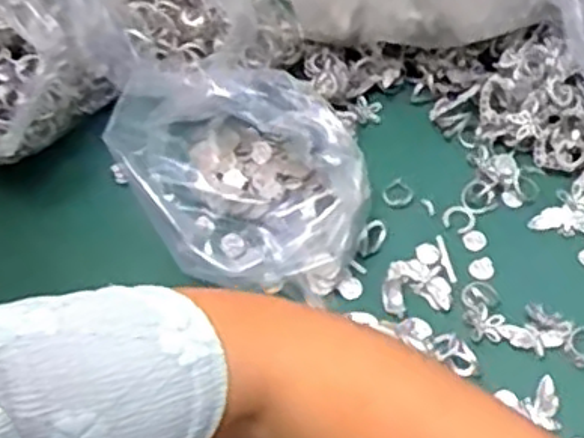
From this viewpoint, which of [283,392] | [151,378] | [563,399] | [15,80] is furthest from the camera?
[15,80]

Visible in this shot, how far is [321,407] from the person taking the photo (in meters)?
0.343

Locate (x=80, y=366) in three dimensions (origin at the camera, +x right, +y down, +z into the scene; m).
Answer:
(-0.072, 0.050, 0.295)

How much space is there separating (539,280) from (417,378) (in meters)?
0.226

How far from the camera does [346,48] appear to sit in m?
0.640

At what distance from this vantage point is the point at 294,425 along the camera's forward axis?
34.8 cm

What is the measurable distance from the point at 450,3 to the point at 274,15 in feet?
0.450

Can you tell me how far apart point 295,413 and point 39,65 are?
0.318m

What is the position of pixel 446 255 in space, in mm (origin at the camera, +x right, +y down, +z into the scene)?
(102, 24, 563)

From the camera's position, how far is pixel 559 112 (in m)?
0.587

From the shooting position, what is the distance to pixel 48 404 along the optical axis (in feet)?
0.924

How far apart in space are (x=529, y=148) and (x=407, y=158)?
8.6 centimetres

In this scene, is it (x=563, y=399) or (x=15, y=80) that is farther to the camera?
(x=15, y=80)

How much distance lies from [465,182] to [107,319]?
34.1 cm

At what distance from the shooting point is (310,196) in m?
0.549

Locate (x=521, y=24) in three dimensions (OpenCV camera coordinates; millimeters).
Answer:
(162, -137, 595)

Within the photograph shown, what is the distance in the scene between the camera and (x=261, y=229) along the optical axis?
545 millimetres

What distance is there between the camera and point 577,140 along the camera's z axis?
0.582 m

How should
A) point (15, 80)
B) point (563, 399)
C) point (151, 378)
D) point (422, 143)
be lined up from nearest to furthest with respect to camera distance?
point (151, 378), point (563, 399), point (15, 80), point (422, 143)

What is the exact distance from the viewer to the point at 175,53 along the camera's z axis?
60.2 cm

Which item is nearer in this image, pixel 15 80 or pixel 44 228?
pixel 15 80

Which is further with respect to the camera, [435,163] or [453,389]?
[435,163]

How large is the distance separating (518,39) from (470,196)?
0.412 ft
